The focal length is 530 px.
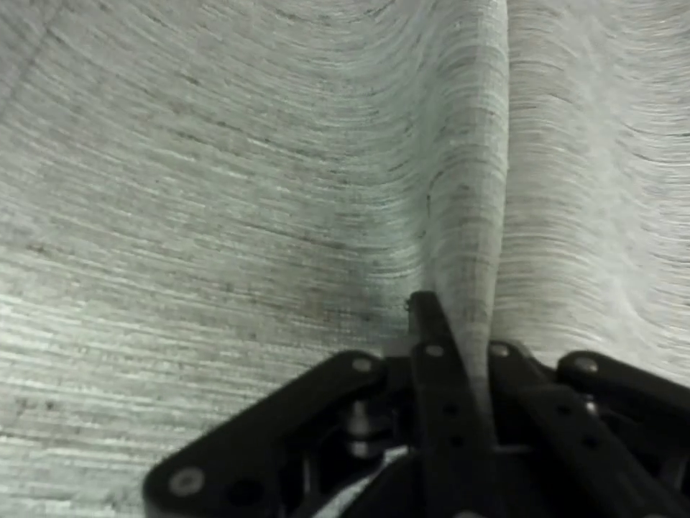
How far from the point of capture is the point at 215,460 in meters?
0.090

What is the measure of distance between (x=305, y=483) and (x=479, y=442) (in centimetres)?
3.6

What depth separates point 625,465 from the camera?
3.22 inches

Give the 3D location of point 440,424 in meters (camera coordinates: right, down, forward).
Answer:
(0.017, 0.029, 0.093)

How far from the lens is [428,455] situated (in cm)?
8.6

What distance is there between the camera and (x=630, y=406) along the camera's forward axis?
110 mm

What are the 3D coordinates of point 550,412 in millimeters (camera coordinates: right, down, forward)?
(37, 28, 97)

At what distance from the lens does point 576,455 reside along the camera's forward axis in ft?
0.281

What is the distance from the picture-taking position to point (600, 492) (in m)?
0.076

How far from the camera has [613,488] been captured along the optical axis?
0.076 metres

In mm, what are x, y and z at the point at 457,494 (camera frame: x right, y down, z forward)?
(16, 33, 74)

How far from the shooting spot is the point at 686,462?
10.3 centimetres

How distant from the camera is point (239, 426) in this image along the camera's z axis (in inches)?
3.88

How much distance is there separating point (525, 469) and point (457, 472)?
1.9 centimetres

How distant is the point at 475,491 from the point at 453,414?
0.85 inches
